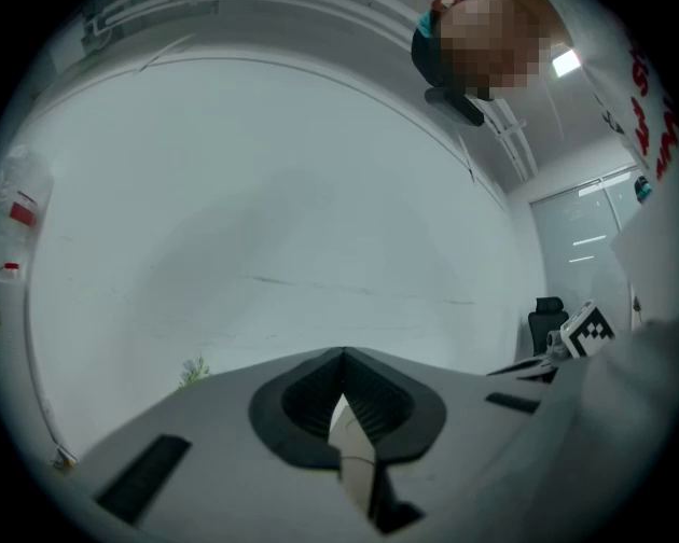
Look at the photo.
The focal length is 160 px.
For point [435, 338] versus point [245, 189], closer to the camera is point [245, 189].
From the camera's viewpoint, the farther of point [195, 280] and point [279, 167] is point [279, 167].
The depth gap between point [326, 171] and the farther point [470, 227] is 30 cm.
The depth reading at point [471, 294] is 65 cm.
